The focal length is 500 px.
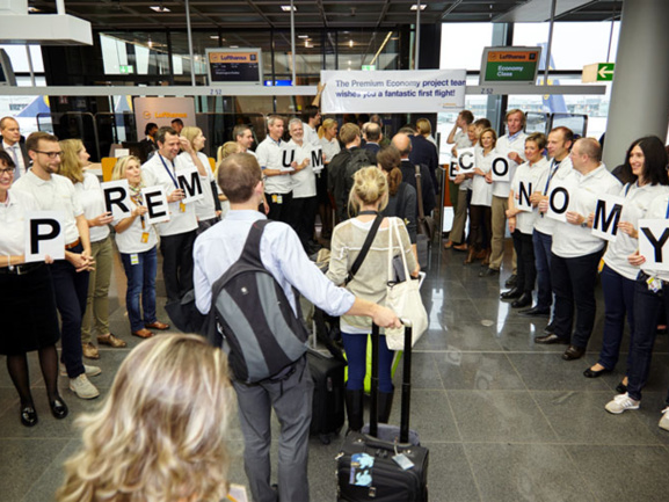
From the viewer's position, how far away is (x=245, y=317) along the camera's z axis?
2079 millimetres

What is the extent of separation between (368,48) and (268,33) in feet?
8.41

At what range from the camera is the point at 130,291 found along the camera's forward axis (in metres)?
4.74

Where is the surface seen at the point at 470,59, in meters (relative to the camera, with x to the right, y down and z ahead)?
(3.19, -4.49, 11.69)

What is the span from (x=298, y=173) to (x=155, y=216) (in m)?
2.87

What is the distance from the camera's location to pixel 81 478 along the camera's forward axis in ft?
3.33

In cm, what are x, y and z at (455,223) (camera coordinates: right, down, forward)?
(194, -45, 800)

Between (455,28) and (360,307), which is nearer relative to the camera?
(360,307)

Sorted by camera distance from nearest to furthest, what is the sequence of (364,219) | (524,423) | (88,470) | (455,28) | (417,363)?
1. (88,470)
2. (364,219)
3. (524,423)
4. (417,363)
5. (455,28)

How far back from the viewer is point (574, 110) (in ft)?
41.5

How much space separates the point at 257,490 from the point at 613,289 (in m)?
3.08

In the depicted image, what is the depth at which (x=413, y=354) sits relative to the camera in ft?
14.9

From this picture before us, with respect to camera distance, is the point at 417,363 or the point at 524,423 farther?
the point at 417,363

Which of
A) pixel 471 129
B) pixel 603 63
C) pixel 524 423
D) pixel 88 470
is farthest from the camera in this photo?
pixel 603 63

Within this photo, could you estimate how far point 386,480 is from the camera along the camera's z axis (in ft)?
7.29

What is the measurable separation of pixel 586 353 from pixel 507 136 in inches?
117

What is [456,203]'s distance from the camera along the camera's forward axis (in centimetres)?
794

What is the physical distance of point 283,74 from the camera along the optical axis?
12.7 m

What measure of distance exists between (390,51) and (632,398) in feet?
35.3

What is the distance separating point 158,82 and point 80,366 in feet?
34.6

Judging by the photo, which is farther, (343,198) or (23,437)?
(343,198)

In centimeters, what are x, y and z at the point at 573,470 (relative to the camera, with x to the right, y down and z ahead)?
(148, 136, 308)

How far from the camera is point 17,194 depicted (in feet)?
11.0
